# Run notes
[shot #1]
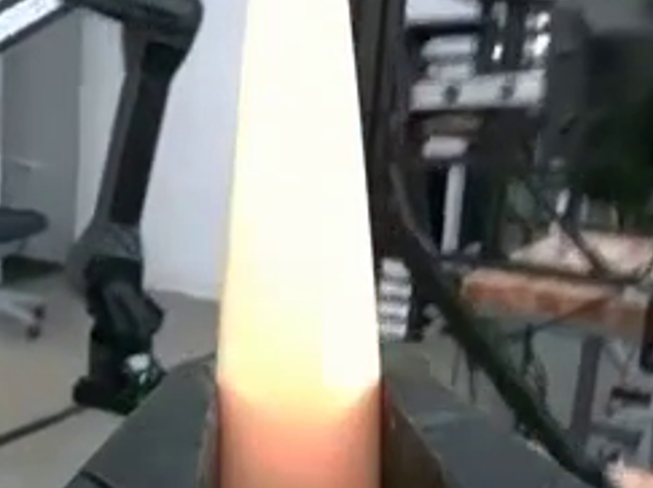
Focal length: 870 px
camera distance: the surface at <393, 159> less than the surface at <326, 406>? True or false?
False.
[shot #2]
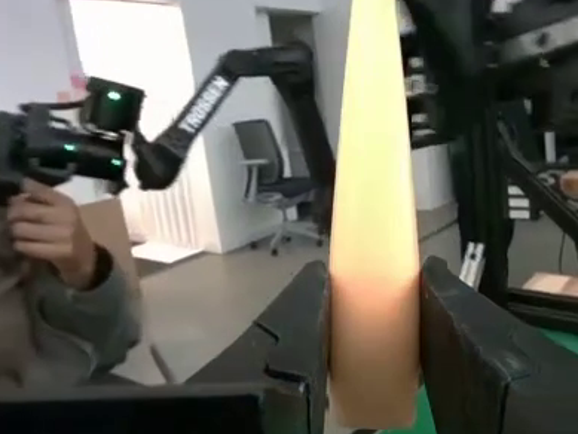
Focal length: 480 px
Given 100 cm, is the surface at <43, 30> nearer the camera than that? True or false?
False.
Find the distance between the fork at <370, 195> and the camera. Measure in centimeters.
10.5
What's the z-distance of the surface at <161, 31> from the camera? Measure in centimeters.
371.1
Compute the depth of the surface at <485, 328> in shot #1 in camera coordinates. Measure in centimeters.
64.9
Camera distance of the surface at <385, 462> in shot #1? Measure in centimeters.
9.5
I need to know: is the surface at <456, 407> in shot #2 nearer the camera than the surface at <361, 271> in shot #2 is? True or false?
True.
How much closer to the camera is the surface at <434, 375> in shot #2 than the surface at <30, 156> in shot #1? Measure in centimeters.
410.4
